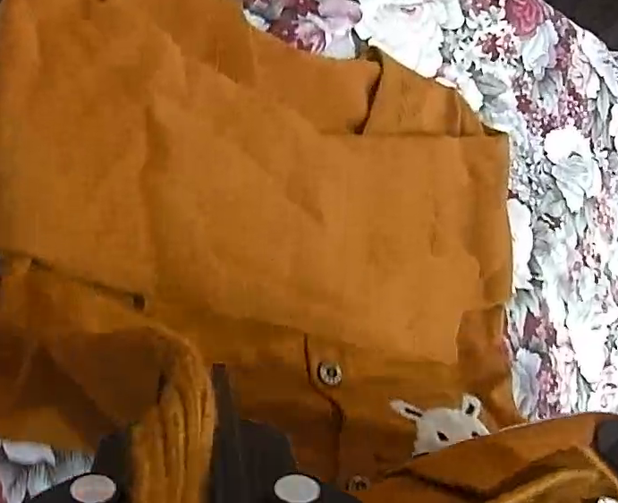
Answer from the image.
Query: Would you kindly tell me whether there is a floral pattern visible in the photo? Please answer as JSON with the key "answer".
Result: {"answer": "yes"}
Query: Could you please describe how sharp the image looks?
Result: Slightly soft and blurry
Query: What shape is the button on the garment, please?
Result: Round
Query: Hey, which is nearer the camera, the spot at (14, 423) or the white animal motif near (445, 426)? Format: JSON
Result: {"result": "spot at (14, 423)"}
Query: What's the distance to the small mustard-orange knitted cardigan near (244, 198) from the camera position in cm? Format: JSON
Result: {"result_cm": 24.3}
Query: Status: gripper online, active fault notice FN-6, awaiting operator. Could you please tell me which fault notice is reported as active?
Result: The active fault notice is FN-6.
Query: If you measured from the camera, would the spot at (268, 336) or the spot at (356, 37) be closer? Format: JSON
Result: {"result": "spot at (268, 336)"}
